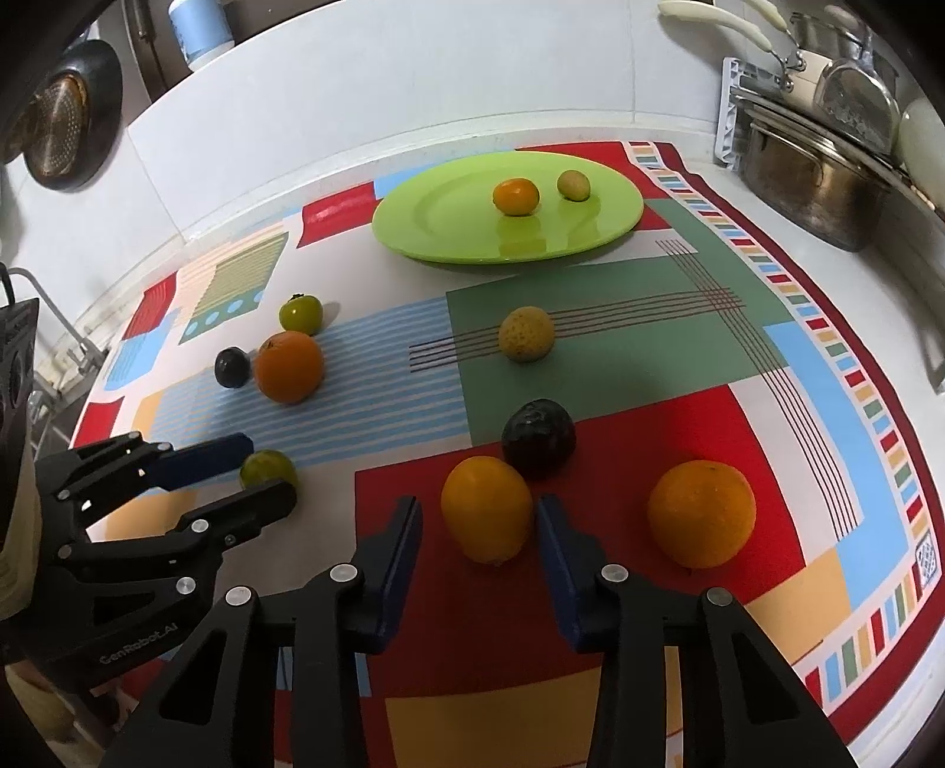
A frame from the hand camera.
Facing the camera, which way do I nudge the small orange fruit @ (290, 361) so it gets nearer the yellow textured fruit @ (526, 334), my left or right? left
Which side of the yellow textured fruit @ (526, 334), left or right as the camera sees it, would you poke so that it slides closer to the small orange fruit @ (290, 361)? right
